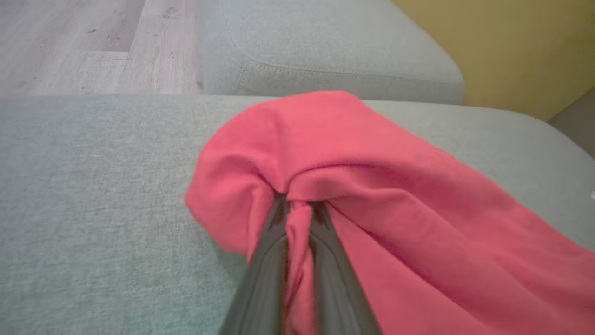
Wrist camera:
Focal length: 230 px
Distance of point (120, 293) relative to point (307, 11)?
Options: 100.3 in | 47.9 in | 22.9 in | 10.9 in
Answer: 22.9 in
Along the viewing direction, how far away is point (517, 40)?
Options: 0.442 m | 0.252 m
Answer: 0.442 m
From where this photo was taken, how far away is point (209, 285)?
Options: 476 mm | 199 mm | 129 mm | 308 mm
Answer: 129 mm
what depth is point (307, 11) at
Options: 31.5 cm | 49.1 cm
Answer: 49.1 cm
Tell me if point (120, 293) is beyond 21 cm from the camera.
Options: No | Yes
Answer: No
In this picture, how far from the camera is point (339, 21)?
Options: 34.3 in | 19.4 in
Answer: 19.4 in
